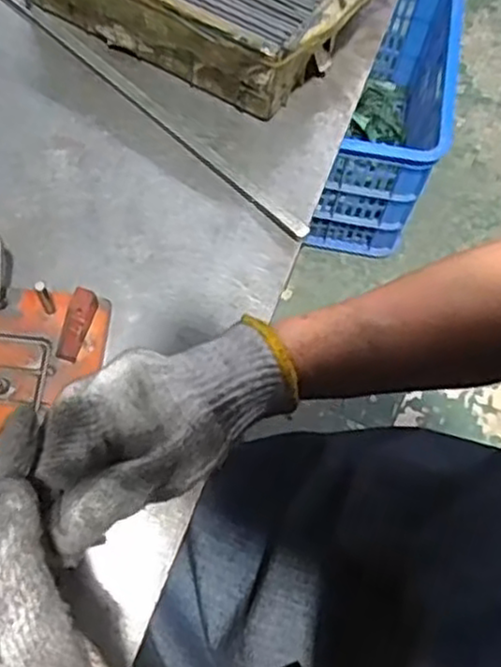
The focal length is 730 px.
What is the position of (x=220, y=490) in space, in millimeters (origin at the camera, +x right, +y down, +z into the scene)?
(-24, 122, 570)

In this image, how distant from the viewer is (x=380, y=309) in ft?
1.168

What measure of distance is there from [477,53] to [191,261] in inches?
48.43

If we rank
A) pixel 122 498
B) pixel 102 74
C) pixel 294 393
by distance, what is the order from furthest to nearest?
pixel 102 74
pixel 294 393
pixel 122 498

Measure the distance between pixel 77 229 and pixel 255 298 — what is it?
0.130 meters

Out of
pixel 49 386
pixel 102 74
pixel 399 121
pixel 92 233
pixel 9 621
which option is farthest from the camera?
pixel 399 121

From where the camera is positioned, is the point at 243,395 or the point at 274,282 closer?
the point at 243,395

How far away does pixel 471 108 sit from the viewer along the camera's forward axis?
55.94 inches

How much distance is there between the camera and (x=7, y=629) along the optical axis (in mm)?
237

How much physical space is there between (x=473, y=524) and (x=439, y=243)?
3.465 feet

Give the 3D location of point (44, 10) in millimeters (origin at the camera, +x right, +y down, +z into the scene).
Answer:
(-161, -252, 548)

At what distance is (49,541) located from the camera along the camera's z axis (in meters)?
0.301

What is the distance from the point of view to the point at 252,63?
18.53 inches

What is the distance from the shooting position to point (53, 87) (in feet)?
1.723

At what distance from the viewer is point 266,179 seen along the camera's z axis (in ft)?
1.664

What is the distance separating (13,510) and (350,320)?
0.177 meters

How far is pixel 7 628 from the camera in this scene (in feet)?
0.779

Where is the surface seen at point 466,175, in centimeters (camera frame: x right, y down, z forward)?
(40.3, -29.7, 136.1)

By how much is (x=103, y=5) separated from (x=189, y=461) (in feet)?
1.172

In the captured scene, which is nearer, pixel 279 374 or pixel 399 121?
pixel 279 374

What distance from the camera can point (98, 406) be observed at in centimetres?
30.7

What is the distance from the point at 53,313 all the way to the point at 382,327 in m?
0.210

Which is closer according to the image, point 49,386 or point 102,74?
point 49,386
